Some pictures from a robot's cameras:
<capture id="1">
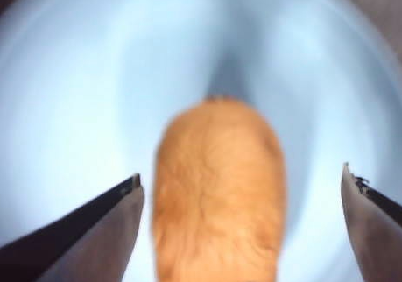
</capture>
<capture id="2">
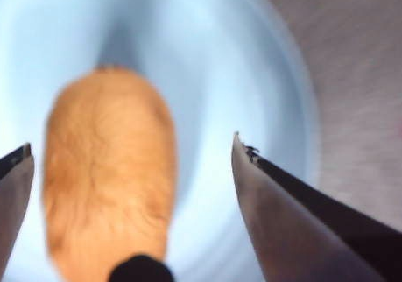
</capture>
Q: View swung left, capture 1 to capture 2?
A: no
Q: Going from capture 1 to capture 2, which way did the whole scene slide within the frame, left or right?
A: left
